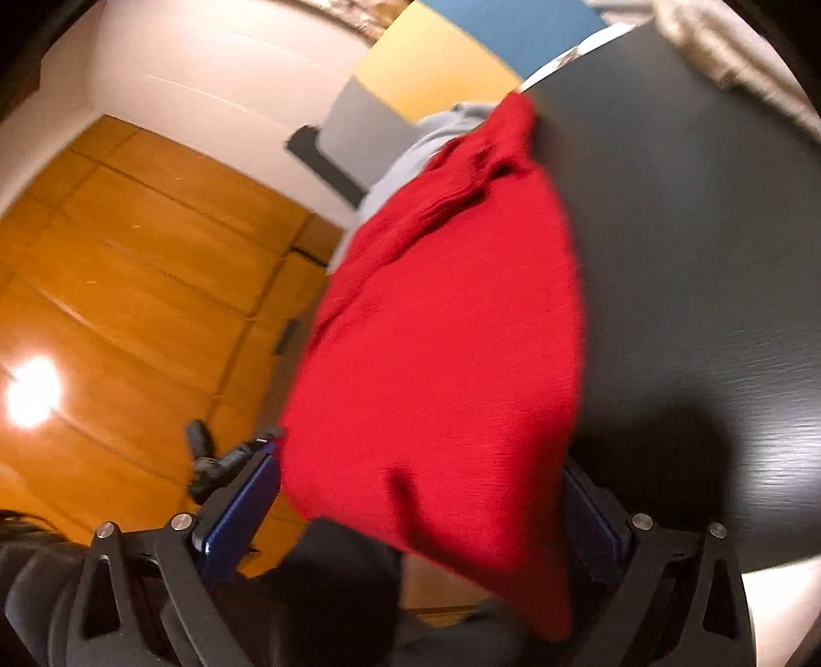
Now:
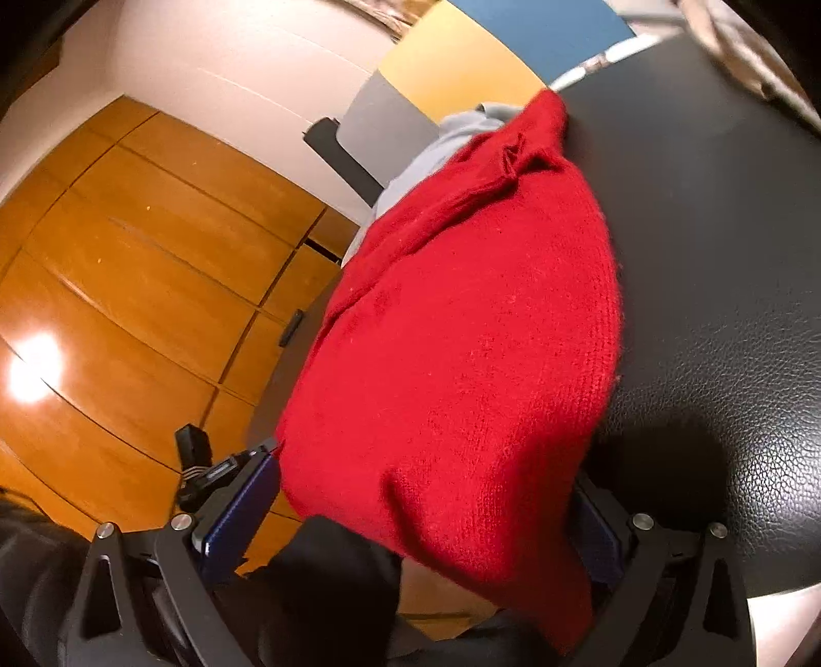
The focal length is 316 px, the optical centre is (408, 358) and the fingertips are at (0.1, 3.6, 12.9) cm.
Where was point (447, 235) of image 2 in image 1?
[424, 243]
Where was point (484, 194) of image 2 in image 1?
[456, 202]
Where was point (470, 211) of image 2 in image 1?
[444, 218]
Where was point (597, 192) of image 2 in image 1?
[563, 194]
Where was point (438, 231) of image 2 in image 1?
[416, 239]
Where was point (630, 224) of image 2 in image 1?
[592, 226]
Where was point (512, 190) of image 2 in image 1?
[481, 197]
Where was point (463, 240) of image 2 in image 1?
[440, 246]
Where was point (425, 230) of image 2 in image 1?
[403, 239]
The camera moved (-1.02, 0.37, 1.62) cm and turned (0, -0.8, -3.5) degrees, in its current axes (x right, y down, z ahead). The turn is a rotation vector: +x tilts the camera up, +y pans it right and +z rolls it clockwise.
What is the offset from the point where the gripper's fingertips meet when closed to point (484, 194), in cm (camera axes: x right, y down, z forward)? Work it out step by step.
In image 1: (456, 202)
Lens distortion: too large to triangulate
Depth ≈ 25.4 cm
Right of the camera ≈ 6.9 cm
Down from the camera ≈ -14.9 cm
From the fingertips = (right, down, depth) - fingertips = (6.9, -14.9, 25.4) - (0.1, 3.6, 12.9) = (6.8, -18.5, 12.5) cm
Between the fingers? no
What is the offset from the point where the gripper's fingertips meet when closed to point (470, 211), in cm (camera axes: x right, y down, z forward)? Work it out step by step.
In image 1: (444, 218)
Lens distortion: too large to triangulate
Depth ≈ 27.2 cm
Right of the camera ≈ 5.9 cm
Down from the camera ≈ -13.9 cm
From the fingertips = (right, down, depth) - fingertips = (5.9, -13.9, 27.2) - (0.1, 3.6, 12.9) = (5.8, -17.5, 14.3) cm
Between the fingers? no
